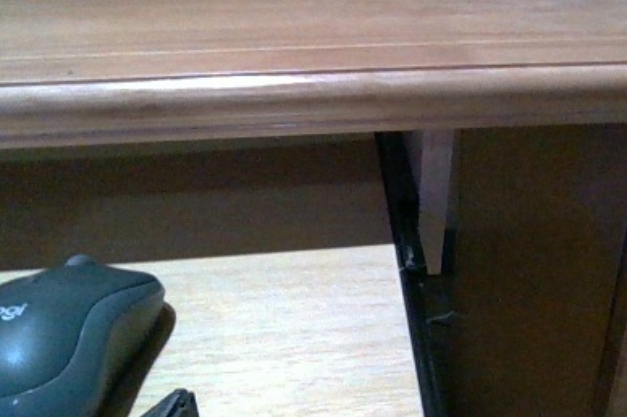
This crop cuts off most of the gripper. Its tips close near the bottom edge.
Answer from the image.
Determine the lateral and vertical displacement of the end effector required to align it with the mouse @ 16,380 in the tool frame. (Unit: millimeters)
119 millimeters to the left, then 49 millimeters down
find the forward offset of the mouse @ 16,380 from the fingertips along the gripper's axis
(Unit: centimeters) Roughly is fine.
Roughly 7 centimeters
